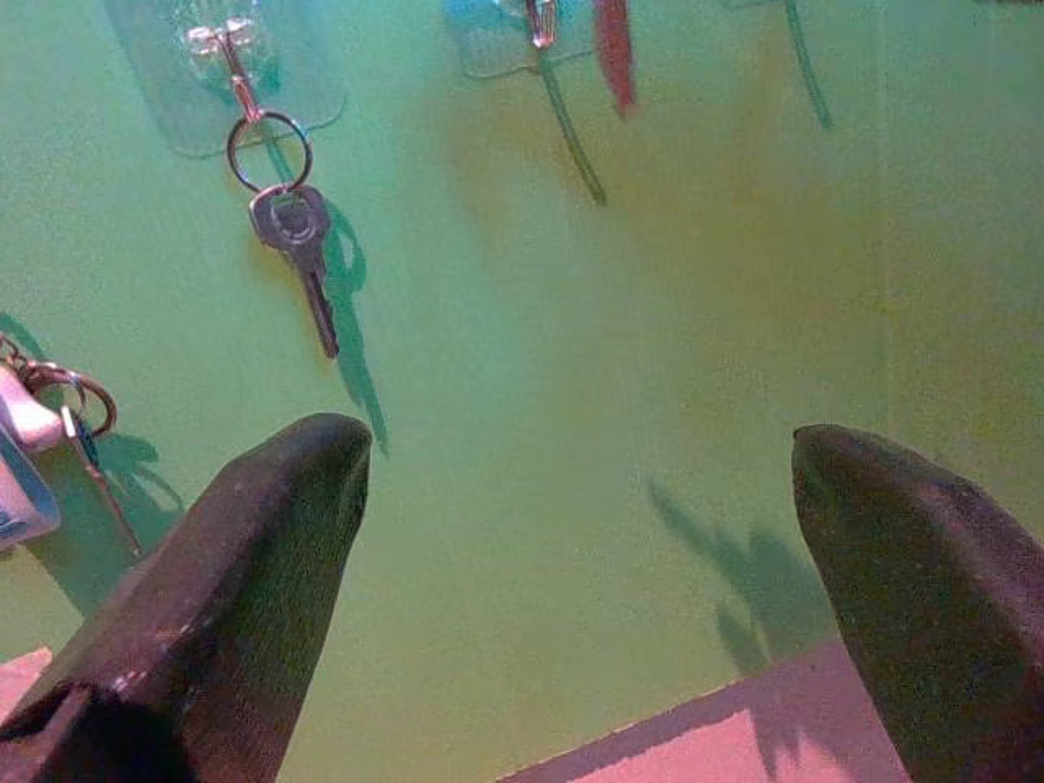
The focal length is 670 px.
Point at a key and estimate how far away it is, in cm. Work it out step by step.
Position in the image: (291, 219)
Edges: (279, 188), (339, 352)
Size in pixels = sqrt((339 - 279)^2 + (352 - 188)^2) = 175 px
True size: about 5.0 cm
Distance from the camera = focal length * true size / size in pixels = 670 * 5.0 / 175 = 19.1 cm
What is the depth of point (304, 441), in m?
0.08
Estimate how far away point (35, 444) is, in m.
0.18
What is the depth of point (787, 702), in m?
0.33
